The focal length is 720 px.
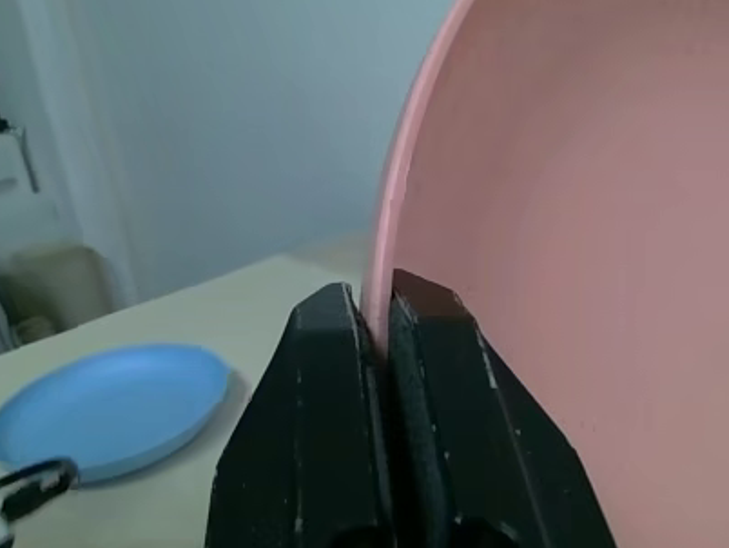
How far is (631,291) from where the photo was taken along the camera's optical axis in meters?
0.14

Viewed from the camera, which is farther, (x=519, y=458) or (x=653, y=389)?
(x=653, y=389)

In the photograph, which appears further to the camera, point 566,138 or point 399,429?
point 566,138

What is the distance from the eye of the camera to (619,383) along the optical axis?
135mm

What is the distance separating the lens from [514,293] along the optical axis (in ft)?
0.41

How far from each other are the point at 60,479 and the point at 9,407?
0.32 m

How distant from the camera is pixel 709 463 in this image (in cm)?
14.3

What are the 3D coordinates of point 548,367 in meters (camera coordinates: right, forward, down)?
(0.032, 0.128, 0.016)

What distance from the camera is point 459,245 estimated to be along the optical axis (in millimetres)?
116

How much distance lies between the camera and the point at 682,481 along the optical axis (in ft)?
0.46

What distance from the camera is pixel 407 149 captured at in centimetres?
8.9

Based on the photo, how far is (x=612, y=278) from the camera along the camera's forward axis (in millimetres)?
136

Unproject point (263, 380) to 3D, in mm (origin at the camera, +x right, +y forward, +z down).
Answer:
(-10, 72, 11)

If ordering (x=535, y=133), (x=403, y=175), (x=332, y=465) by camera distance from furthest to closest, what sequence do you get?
(x=535, y=133), (x=403, y=175), (x=332, y=465)

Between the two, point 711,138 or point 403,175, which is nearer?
point 403,175

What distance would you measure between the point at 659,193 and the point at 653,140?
11 mm

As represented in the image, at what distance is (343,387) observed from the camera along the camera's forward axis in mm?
69

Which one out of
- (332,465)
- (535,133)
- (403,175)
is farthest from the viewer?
(535,133)

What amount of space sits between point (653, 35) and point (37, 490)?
0.27 m

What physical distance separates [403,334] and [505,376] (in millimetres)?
12

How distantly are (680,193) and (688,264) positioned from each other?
14mm

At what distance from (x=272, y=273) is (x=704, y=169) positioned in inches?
28.29

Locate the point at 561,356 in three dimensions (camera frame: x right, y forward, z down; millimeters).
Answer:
(34, 129, 14)
